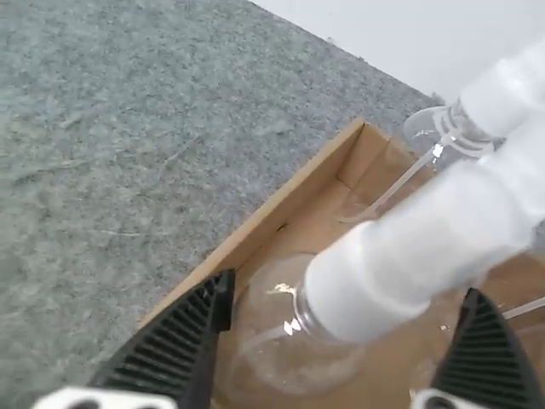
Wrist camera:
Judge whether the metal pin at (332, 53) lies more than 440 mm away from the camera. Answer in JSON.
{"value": null}

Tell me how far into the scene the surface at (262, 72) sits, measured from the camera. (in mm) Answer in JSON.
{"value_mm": 364}

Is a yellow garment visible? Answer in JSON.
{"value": false}

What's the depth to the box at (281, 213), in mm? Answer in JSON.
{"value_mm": 254}

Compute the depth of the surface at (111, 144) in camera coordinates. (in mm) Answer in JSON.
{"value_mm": 276}

